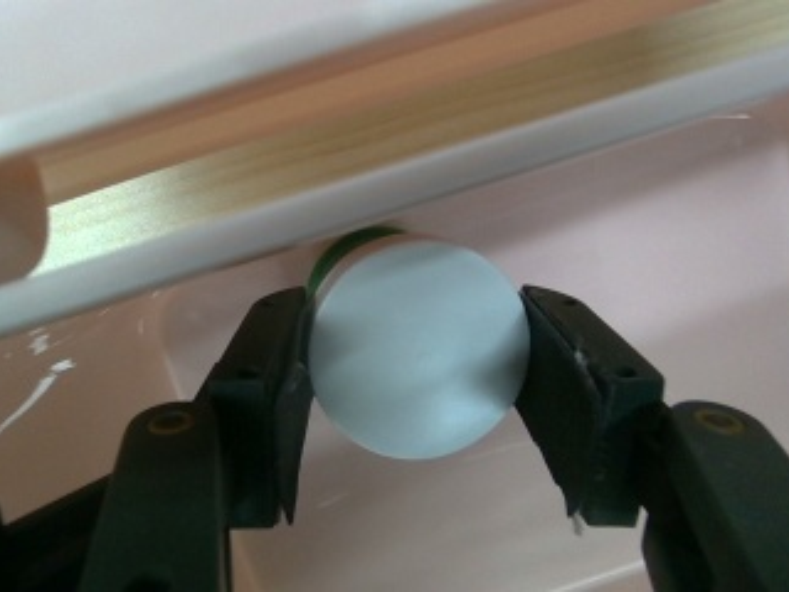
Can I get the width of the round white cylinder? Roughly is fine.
4 cm
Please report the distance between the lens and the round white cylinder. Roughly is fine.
9 cm
